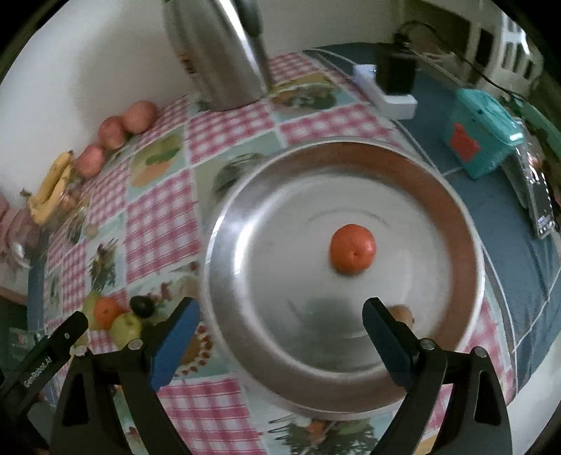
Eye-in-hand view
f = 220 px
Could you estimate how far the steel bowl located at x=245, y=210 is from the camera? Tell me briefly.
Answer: About 19.3 cm.
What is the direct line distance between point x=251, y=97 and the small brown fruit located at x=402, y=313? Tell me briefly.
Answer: 33.5 cm
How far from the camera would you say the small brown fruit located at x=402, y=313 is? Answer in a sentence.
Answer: That's 13.7 cm.
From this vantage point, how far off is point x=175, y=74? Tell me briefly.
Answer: 30.8 cm, roughly.
